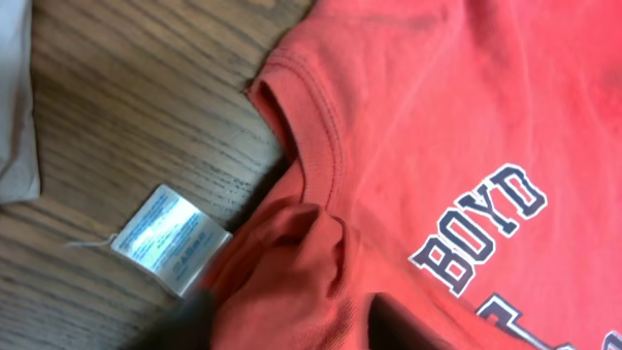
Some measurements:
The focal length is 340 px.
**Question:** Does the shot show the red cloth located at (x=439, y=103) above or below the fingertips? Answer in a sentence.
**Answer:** The red cloth located at (x=439, y=103) appears above the fingertips in the shot.

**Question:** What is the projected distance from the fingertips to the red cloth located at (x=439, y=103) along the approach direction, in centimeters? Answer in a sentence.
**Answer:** In the gripper's forward direction, the gap from the tips to the red cloth located at (x=439, y=103) measures 10.8 centimeters.

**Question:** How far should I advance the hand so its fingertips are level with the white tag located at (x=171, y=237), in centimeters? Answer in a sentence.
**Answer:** Only counting the approach direction, the white tag located at (x=171, y=237) is forward of the fingertip plane by 4.7 centimeters.

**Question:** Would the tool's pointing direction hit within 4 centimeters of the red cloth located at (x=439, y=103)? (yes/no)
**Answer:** no

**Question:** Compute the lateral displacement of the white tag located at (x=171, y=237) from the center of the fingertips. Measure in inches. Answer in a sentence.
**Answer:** Compared with the fingertips, the white tag located at (x=171, y=237) sits off to the side by 2.0 inches to the left.

